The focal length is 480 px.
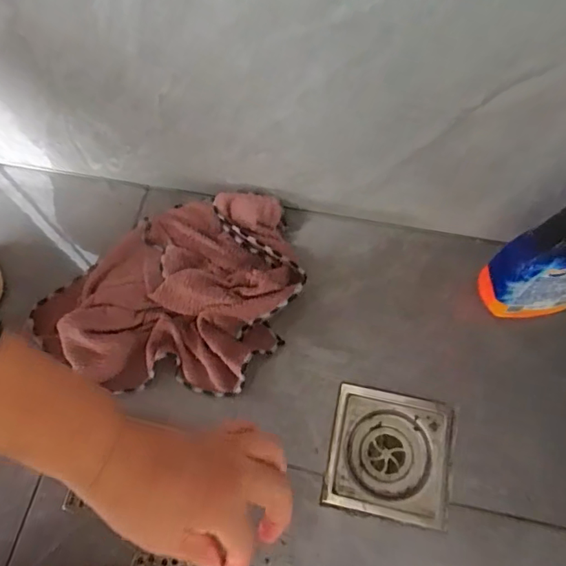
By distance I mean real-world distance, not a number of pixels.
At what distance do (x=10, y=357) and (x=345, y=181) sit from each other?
30.2 cm

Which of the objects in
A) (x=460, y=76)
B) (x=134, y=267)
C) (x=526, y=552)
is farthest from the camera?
(x=134, y=267)

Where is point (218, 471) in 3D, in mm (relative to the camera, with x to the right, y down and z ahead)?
(-37, 108, 275)

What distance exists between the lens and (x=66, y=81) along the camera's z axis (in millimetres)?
389

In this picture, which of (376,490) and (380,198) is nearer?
(376,490)

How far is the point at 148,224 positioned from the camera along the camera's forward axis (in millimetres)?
454

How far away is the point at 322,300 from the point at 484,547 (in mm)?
237

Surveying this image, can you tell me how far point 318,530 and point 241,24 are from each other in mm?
371

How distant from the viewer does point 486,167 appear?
0.379m

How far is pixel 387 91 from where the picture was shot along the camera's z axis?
1.086 ft

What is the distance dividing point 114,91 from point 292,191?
177mm

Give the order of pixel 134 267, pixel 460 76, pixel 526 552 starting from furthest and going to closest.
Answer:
pixel 134 267 > pixel 526 552 > pixel 460 76

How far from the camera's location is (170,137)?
428mm

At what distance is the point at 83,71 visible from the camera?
0.375 meters

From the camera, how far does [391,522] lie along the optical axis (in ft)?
1.248

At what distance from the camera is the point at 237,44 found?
32.2 centimetres

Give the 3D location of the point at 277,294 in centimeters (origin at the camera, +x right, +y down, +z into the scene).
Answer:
(-0.5, 1.0, 41.8)

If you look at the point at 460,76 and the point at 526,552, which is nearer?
the point at 460,76

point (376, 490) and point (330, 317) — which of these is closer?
point (376, 490)

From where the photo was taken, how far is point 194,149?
43.6 centimetres

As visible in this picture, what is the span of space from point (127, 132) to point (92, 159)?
2.96 inches

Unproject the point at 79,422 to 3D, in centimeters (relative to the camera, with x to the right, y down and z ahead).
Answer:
(-10.6, 7.3, 25.0)

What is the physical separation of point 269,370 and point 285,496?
13.6 cm
